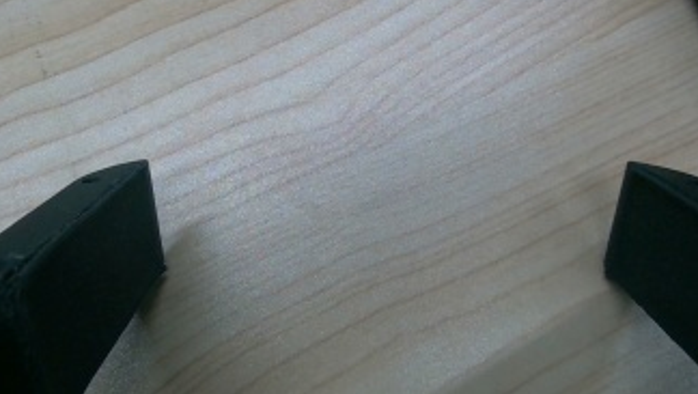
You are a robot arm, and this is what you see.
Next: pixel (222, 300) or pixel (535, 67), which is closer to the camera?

pixel (222, 300)

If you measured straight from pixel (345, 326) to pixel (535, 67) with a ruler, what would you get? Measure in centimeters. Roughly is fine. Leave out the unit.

8

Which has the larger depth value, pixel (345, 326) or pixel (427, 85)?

pixel (427, 85)

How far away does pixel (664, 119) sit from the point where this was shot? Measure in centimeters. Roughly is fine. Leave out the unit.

11

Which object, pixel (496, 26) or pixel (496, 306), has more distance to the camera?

pixel (496, 26)

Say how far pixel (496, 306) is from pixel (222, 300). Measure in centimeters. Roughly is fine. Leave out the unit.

5

